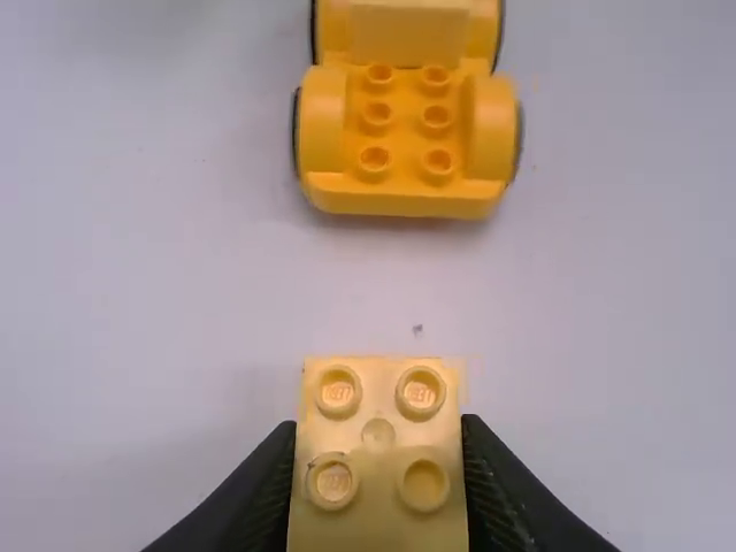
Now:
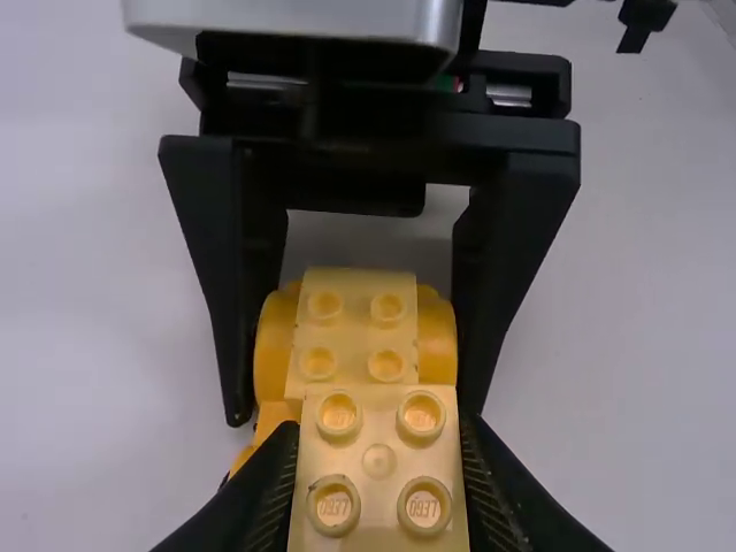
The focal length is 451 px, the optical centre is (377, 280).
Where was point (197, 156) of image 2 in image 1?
moved
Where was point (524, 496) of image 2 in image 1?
on the gripper
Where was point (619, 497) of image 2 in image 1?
[640, 162]
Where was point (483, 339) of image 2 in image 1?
moved
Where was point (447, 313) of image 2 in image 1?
moved
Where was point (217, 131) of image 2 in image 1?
moved
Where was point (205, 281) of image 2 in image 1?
moved
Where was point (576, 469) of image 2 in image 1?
[603, 143]
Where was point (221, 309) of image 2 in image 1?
moved
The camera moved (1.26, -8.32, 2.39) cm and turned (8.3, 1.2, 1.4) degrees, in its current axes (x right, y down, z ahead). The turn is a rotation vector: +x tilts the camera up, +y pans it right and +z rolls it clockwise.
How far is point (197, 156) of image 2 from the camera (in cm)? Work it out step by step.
Same point in image 1: it moved, so can't triangulate
Estimated depth ≈ 10.4 cm
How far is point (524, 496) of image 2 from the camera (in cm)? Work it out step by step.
Same point in image 1: it moves with the camera, so can't triangulate
Estimated depth ≈ 6.1 cm
